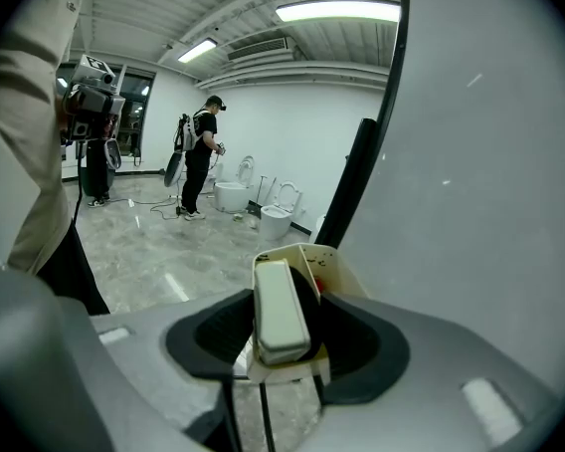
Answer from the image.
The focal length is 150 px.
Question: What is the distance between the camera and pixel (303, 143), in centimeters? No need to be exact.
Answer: 224 centimeters from the camera.

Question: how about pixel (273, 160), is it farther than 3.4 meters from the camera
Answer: No.

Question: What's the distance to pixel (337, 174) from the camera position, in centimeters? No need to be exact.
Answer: The depth is 211 centimeters.

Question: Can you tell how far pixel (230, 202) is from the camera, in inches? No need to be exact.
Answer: Around 96 inches.

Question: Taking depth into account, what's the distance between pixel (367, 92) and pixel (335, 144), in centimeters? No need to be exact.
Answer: approx 97 centimeters

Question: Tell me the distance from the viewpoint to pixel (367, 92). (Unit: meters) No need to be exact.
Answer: 1.54 meters.

